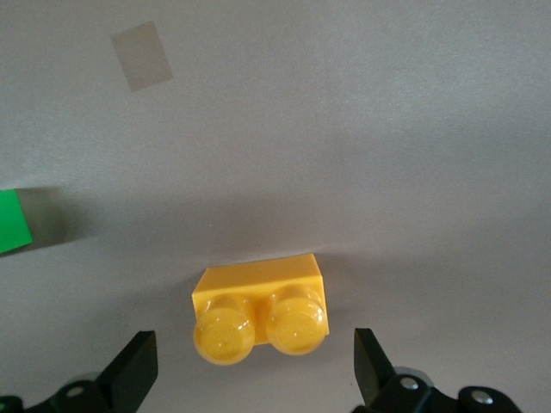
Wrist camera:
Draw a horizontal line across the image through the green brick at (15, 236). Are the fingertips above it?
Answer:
no
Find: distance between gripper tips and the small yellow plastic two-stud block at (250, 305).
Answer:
1.9 centimetres
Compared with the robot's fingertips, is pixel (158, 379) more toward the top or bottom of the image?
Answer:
bottom
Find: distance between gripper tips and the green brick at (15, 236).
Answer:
13.8 centimetres
